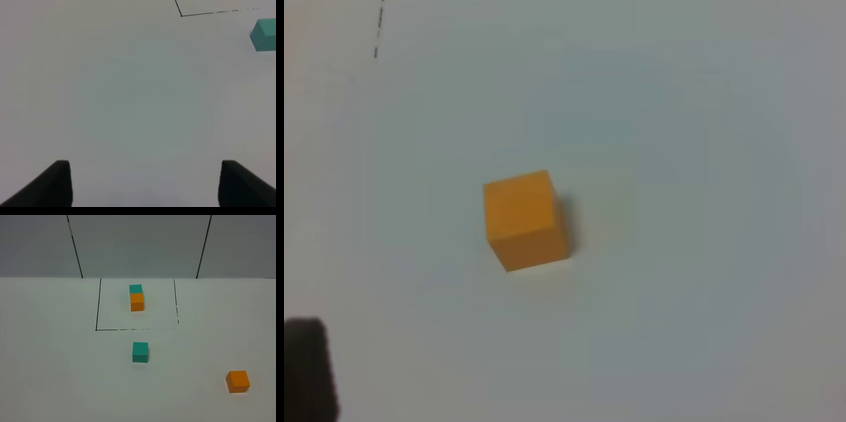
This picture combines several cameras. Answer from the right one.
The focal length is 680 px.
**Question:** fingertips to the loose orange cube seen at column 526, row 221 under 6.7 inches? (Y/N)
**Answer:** N

